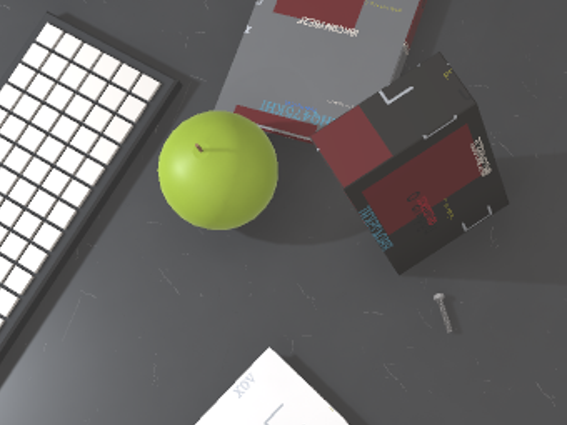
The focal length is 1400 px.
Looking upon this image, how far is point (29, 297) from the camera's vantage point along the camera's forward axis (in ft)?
3.371

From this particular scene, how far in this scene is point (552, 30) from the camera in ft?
3.295

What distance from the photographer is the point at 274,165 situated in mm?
980

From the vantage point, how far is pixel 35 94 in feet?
3.538

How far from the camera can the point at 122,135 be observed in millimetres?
1047
